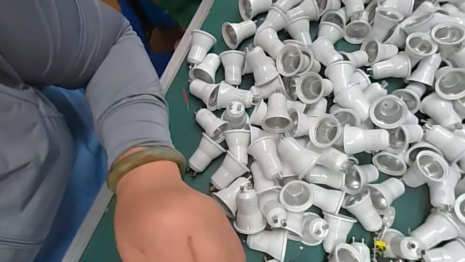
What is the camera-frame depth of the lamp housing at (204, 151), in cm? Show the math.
Opposite edges: (213, 140), (187, 171)
Actual size parallel to the image plane ≈ 4.6 cm
Size in pixels = sqrt((213 - 187)^2 + (171 - 140)^2) = 40 px
Focal length ≈ 280 px
Depth = focal length * actual size / size in pixels = 280 * 4.6 / 40 = 32.2 cm
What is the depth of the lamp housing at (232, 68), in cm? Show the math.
Opposite edges: (232, 50), (232, 85)
Actual size parallel to the image plane ≈ 4.5 cm
Size in pixels = 85 - 50 = 35 px
Depth = focal length * actual size / size in pixels = 280 * 4.5 / 35 = 36.0 cm
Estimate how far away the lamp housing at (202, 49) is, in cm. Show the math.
Opposite edges: (210, 34), (188, 63)
Actual size parallel to the image plane ≈ 4.8 cm
Size in pixels = sqrt((210 - 188)^2 + (63 - 34)^2) = 36 px
Depth = focal length * actual size / size in pixels = 280 * 4.8 / 36 = 37.3 cm
